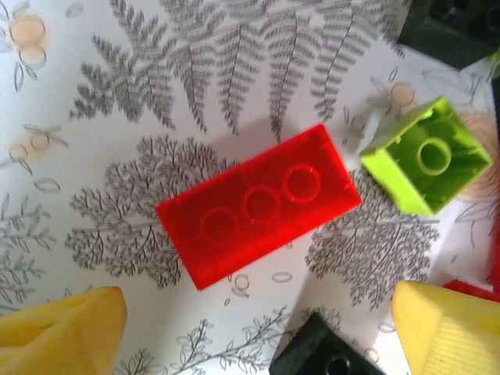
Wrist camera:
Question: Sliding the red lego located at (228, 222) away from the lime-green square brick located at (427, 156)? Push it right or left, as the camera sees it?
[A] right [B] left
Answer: [B] left

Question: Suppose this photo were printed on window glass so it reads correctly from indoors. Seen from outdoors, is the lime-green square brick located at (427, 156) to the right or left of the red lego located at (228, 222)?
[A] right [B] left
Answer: [B] left

